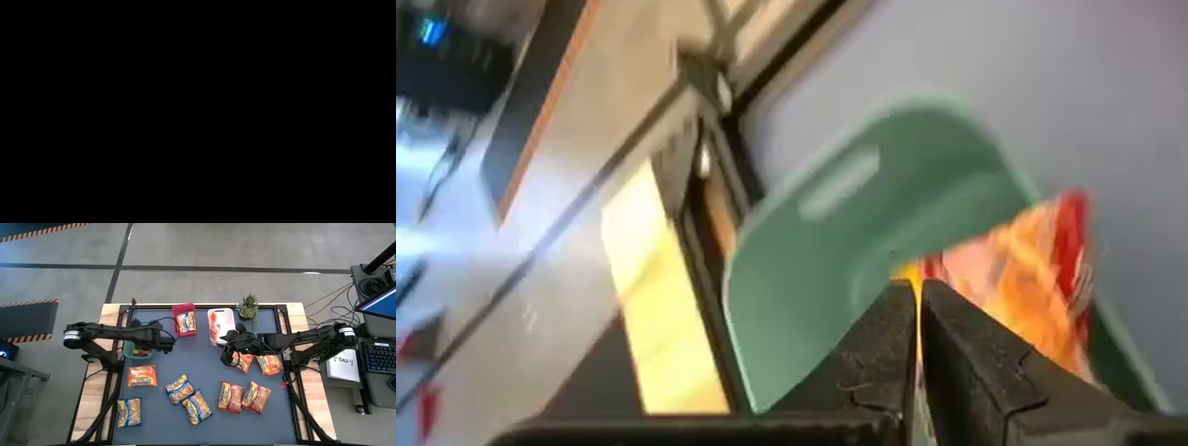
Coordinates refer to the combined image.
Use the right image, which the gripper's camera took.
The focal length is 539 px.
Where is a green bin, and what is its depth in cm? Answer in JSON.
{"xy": [831, 221], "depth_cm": 25.5}
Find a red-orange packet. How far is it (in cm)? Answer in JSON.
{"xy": [1021, 279], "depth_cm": 17.9}
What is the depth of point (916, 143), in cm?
22.0
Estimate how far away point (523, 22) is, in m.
2.747
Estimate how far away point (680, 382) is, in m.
0.385
